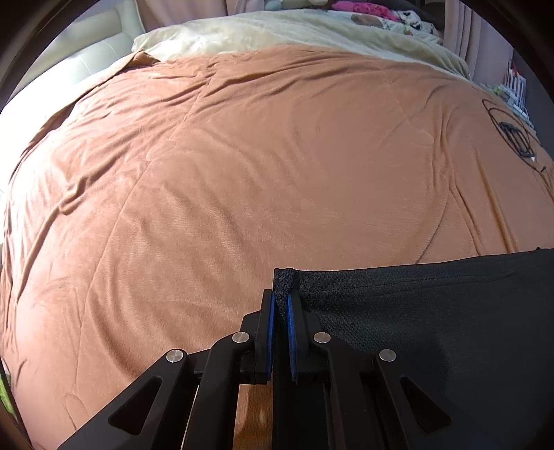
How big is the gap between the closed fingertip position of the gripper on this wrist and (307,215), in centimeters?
6.9

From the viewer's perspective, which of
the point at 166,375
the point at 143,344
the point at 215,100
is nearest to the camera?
the point at 166,375

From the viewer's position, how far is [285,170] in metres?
0.197

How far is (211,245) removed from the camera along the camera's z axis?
16.2cm

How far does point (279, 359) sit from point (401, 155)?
235 millimetres

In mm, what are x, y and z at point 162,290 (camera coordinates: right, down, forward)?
(-90, 41, 144)

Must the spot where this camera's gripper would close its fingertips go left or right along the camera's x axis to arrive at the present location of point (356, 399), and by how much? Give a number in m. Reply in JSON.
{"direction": "right", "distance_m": 0.023}

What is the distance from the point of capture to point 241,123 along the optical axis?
0.254m

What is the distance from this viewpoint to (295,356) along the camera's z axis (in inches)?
2.73

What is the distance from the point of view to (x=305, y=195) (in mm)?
179

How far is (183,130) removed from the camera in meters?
0.266

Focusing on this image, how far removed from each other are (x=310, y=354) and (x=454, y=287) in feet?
0.455

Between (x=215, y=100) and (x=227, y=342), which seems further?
(x=215, y=100)

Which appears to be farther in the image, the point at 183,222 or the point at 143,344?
the point at 183,222

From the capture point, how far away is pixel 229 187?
0.193 metres

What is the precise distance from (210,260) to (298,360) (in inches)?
4.30

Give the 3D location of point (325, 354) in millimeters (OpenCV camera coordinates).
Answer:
(18, 43, 68)

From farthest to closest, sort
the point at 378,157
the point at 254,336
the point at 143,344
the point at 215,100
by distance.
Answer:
the point at 215,100, the point at 378,157, the point at 143,344, the point at 254,336

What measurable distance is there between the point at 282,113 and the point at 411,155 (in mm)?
180

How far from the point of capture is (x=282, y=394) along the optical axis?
0.312ft

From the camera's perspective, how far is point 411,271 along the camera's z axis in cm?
12.8

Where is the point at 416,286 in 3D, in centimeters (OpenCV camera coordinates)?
(9.7, 3.3, 12.3)

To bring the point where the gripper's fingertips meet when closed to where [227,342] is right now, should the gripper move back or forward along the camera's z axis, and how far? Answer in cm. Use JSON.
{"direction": "back", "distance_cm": 5.8}

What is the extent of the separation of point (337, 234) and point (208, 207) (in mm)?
113

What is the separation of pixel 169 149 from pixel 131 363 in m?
0.261

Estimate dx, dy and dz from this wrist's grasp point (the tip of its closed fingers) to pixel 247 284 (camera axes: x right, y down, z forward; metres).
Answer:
(-0.021, -0.003, 0.012)

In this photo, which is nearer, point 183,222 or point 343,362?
point 343,362
